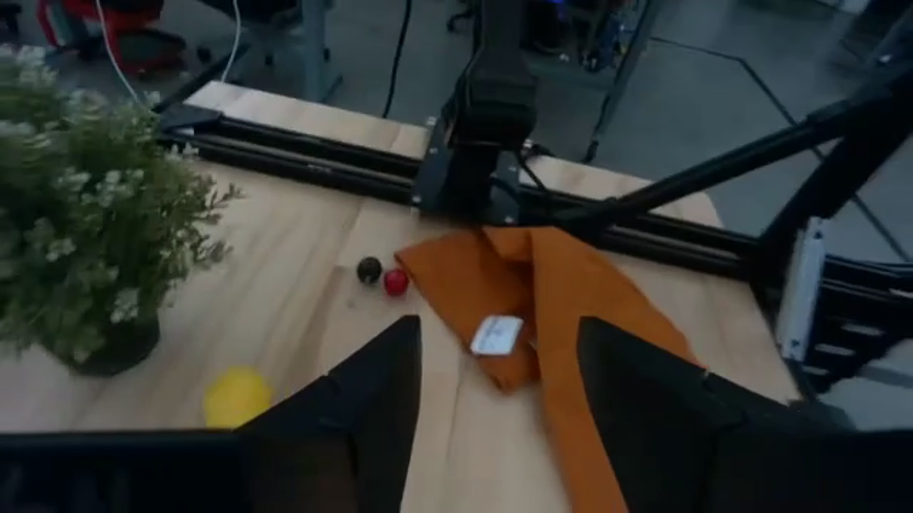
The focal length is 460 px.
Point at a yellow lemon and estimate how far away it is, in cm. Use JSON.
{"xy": [238, 394], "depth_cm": 32.0}
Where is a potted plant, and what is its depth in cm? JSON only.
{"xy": [109, 207], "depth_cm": 23.6}
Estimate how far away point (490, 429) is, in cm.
37.1
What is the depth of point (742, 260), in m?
0.570
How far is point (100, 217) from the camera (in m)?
0.231
